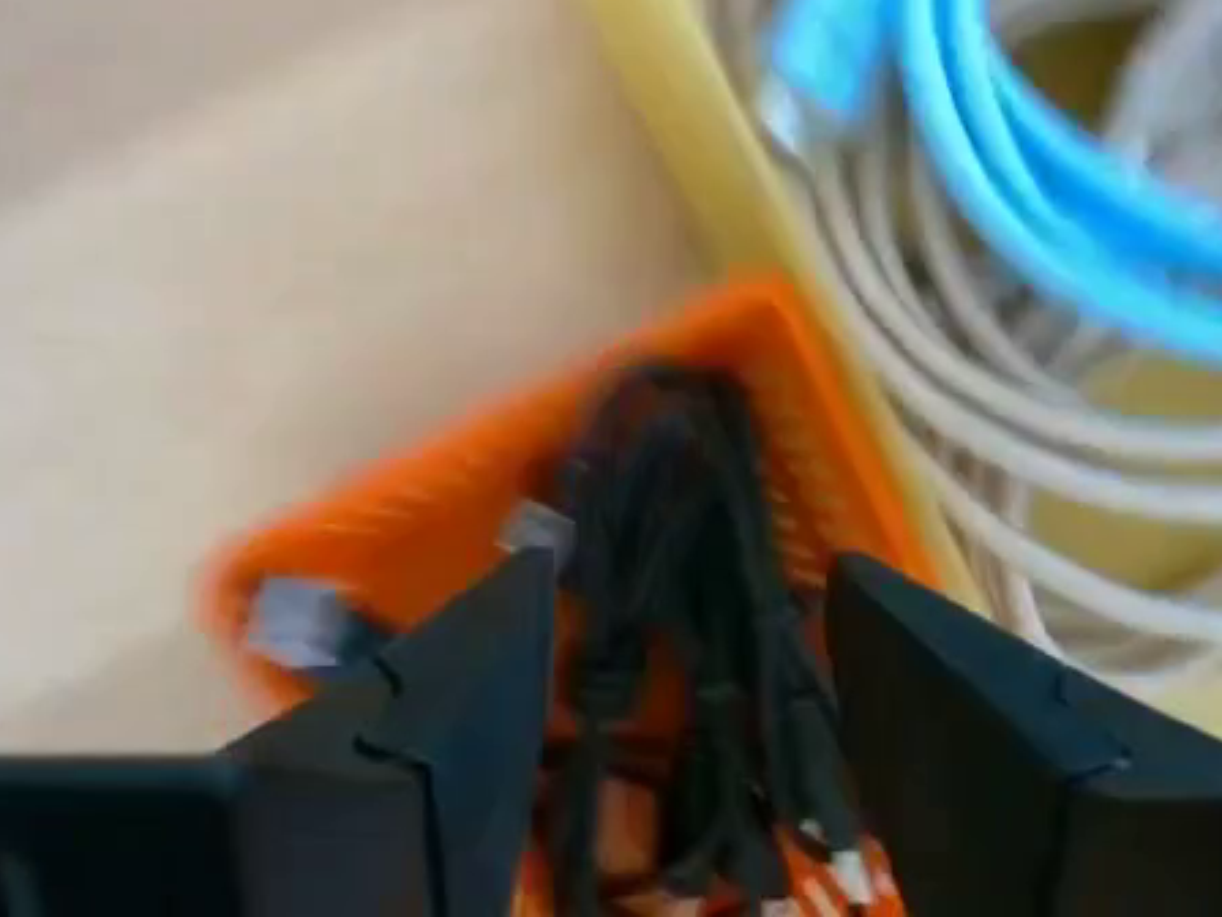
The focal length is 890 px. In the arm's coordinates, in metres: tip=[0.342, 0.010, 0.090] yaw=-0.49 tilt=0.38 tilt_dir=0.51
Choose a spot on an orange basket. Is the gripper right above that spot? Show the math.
Orange basket: pixel (454, 506)
Spot straight below the gripper: (593, 525)
Error right in the picture ~ -0.026 m
Error up in the picture ~ 0.003 m
Picture right, in the arm's axes = (cos(yaw), sin(yaw)) = (cos(-0.49), sin(-0.49)) = (0.882, -0.471)
Picture up, in the arm's axes = (-sin(yaw), cos(yaw)) = (0.471, 0.882)
Move = error right * picture right + error up * picture up = -0.026 * (0.882, -0.471) + 0.003 * (0.471, 0.882) = (-0.022, 0.015) m
Goal = tip + move = (0.342, 0.010) + (-0.022, 0.015) = (0.320, 0.025) m
Distance to move = sqrt((-0.022)**2 + 0.015**2) = 0.027 m
Lined up (within 0.02 m)? 0.027 >= 0.02, so no
